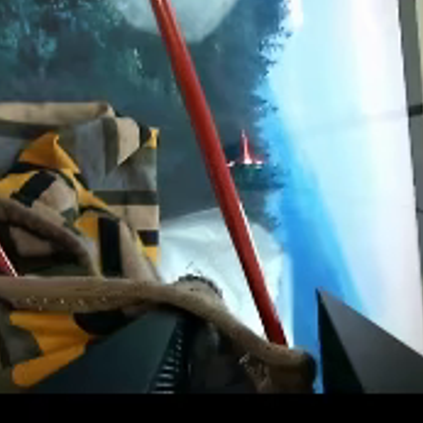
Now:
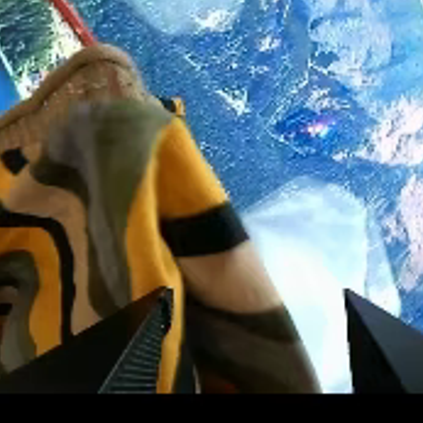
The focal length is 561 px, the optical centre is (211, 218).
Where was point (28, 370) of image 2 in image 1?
on the gripper
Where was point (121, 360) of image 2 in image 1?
on the gripper
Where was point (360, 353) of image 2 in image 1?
on the gripper
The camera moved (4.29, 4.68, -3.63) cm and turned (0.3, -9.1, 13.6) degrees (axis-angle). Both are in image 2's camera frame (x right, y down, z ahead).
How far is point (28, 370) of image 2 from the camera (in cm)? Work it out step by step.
Match in image 1: it moves with the camera, so can't triangulate
Estimated depth ~ 11.2 cm
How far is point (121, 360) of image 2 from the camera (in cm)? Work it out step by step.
Match in image 1: it moves with the camera, so can't triangulate
Estimated depth ~ 12.3 cm
